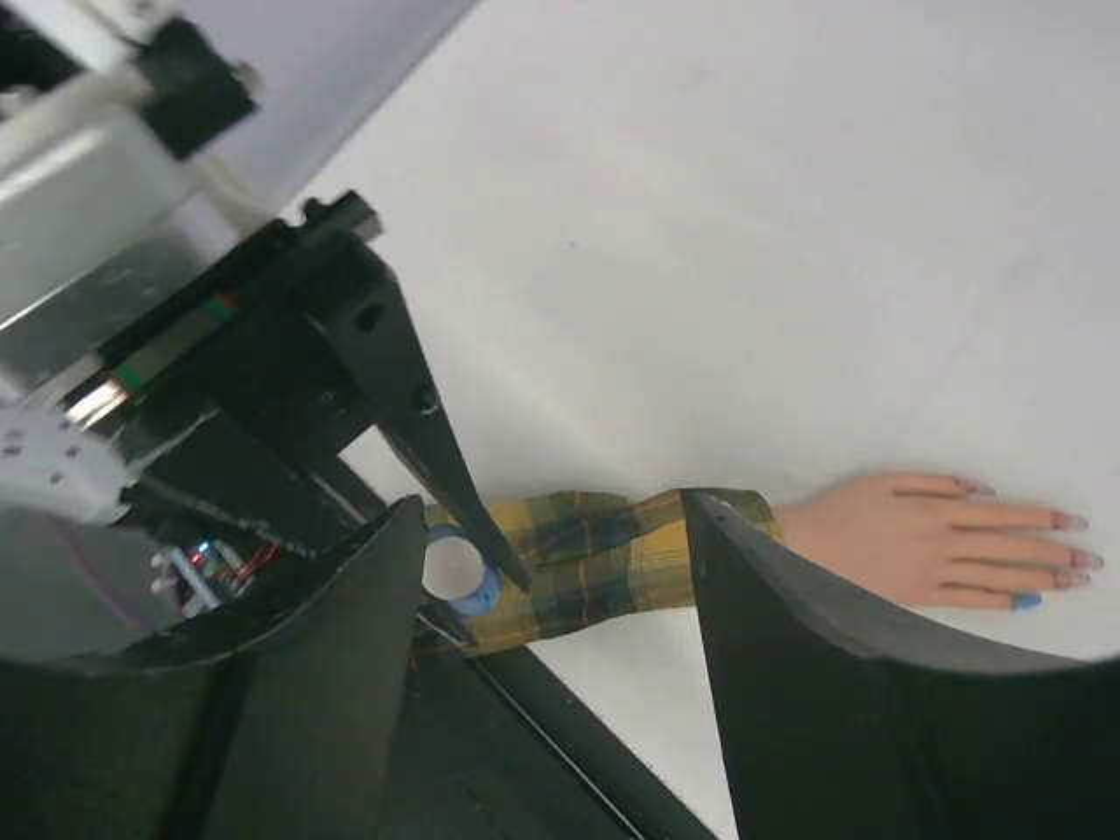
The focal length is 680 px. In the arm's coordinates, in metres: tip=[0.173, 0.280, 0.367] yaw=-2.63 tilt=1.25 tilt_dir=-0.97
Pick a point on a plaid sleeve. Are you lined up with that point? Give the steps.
Plaid sleeve: at (604, 555)
Going straight down, the gripper lands at: (689, 627)
Offset right in the image ≈ -0.050 m
Offset up in the image ≈ 0.045 m
Image right, in the arm's axes = (cos(yaw), sin(yaw)) = (cos(-2.63), sin(-2.63)) = (-0.872, -0.490)
Image up, in the arm's axes = (-sin(yaw), cos(yaw)) = (0.490, -0.872)
Move = offset right × image right + offset up × image up = -0.050 × (-0.872, -0.490) + 0.045 × (0.490, -0.872) = (0.066, -0.015) m
Target = tip + move = (0.173, 0.280) + (0.066, -0.015) = (0.239, 0.265) m
Length of the move = √(0.066² + (-0.015)²) = 0.068 m
Lined up (within 0.02 m)? 0.068 ≥ 0.02, so no
